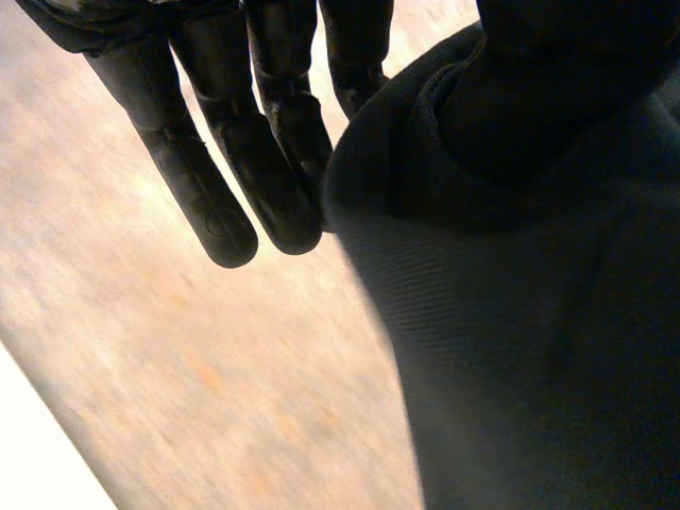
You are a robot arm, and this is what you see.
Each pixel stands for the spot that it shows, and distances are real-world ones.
(1) How far is it from the spot at pixel (89, 196) over to the spot at pixel (411, 492)?
Solution: Around 77.1 cm, point to point.
(2) Estimate how far from the lens the spot at pixel (183, 480) is.
Solution: That's 64.1 cm.
(3) what is distance of the spot at pixel (411, 492) to the camera
Solution: About 63.0 cm.
